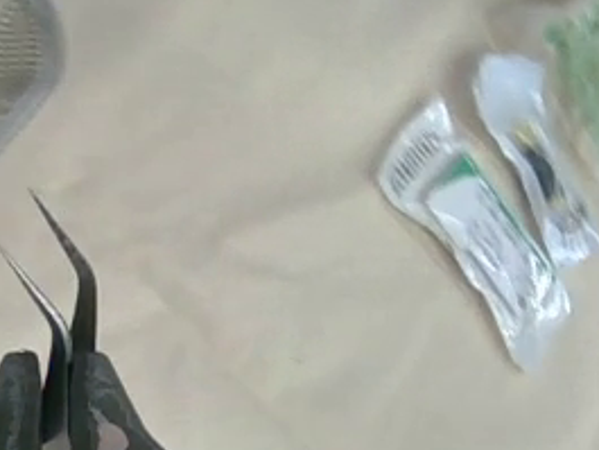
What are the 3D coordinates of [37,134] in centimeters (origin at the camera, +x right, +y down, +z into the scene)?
(-9.6, -3.4, 34.9)

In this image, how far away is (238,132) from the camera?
406mm

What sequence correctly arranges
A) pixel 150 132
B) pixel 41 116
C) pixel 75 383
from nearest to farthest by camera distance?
1. pixel 75 383
2. pixel 41 116
3. pixel 150 132

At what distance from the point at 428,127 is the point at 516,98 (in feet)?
0.158

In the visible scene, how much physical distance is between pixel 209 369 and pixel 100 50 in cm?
13.0

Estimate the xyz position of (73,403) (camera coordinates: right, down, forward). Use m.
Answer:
(-0.027, 0.022, 0.115)

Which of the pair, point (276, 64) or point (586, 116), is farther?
point (586, 116)

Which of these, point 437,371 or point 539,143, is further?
point 539,143

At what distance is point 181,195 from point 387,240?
4.13 inches

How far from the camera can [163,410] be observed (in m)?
0.366

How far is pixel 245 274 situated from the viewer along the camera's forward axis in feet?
1.304

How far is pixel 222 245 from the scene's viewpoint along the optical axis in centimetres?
39.3

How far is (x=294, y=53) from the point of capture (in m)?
0.430

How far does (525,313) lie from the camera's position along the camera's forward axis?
491 mm

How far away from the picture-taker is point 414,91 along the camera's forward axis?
1.542ft

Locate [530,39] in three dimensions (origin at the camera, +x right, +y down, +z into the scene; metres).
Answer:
(0.105, -0.088, 0.504)

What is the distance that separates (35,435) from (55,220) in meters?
0.254

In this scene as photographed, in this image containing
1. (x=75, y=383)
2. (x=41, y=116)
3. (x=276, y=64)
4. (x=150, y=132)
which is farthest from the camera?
(x=276, y=64)

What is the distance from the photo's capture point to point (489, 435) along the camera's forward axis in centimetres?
46.9

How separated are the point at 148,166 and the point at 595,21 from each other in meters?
0.240

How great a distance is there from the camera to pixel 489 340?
0.477 meters

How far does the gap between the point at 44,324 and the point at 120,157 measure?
0.072 meters
